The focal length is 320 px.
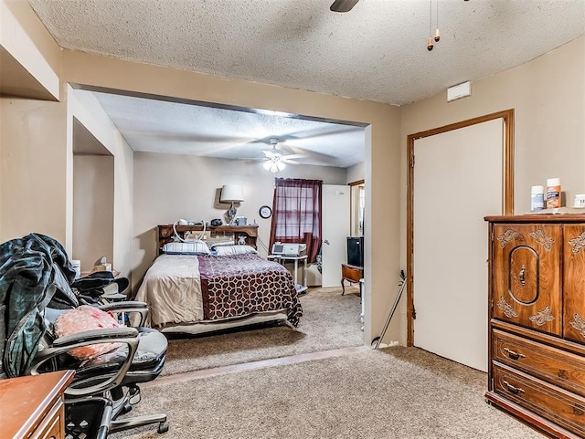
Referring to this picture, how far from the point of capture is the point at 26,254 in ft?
4.74

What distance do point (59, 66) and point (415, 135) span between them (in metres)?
2.93

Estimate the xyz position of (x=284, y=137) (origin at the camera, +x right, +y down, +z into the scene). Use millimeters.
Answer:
(-108, -1147, 4492)

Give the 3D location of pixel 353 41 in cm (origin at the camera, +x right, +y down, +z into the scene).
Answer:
(39, -114, 205)

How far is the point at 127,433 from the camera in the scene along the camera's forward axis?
1.86m

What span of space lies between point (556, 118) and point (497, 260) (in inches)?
40.6

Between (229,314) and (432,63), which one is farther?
(229,314)

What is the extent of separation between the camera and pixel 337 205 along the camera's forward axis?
6.34 m

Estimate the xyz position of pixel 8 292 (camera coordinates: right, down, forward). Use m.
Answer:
(-1.15, 0.30, 1.30)

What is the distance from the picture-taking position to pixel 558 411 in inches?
70.0

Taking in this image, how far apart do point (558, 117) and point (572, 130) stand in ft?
0.44

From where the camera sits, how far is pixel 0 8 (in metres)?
1.47

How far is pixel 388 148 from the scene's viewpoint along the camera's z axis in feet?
10.6

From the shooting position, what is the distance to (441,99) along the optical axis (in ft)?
9.57

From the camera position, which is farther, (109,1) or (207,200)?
(207,200)

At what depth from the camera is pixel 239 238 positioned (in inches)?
231

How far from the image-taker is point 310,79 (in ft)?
8.69

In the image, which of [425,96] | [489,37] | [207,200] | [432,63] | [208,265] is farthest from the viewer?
[207,200]

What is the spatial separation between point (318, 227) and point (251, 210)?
139cm

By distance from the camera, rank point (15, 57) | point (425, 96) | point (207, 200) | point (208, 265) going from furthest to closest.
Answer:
point (207, 200) > point (208, 265) > point (425, 96) > point (15, 57)

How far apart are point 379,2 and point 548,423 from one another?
2476 millimetres

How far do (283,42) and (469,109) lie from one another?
167 cm

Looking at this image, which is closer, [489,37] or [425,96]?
[489,37]
